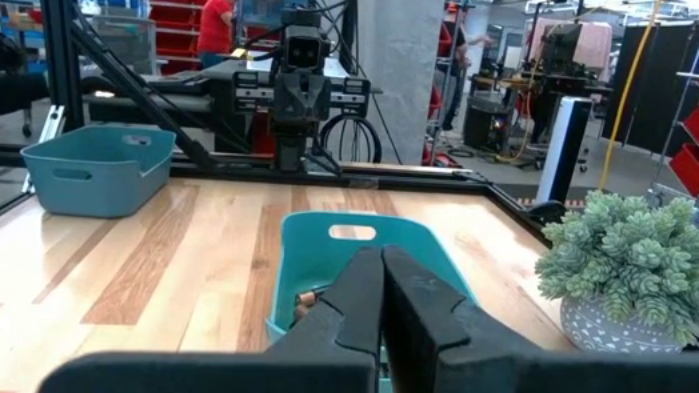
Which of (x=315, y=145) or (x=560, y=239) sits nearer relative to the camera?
(x=560, y=239)

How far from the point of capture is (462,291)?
1.069 ft

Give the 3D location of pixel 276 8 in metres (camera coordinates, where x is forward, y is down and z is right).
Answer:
(1.234, -0.545, -0.211)

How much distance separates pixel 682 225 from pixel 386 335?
0.357 meters

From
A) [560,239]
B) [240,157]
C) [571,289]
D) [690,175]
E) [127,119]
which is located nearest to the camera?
[571,289]

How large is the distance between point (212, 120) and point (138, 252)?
0.676 meters

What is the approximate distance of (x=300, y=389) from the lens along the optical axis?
0.113ft

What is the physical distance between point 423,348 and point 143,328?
355 millimetres

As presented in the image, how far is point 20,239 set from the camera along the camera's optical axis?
47.1cm

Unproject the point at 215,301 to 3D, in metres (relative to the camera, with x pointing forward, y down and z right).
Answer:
(0.406, 0.100, -0.127)

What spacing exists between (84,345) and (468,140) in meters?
5.220

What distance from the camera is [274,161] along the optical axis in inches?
30.44

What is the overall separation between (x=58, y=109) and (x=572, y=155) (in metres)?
2.589

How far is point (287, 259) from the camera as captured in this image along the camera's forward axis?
0.407 m

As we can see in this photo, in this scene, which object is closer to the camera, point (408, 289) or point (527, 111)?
point (408, 289)

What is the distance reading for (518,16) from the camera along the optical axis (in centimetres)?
498.7

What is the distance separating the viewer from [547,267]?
39.3cm

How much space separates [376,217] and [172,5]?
15.155 ft

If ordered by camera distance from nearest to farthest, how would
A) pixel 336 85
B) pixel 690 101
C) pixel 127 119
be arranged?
pixel 336 85 < pixel 127 119 < pixel 690 101

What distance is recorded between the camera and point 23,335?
33.3cm

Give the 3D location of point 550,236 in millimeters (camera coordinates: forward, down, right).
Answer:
(418, 38, 191)

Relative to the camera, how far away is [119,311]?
37.6 centimetres

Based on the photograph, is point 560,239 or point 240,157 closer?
point 560,239
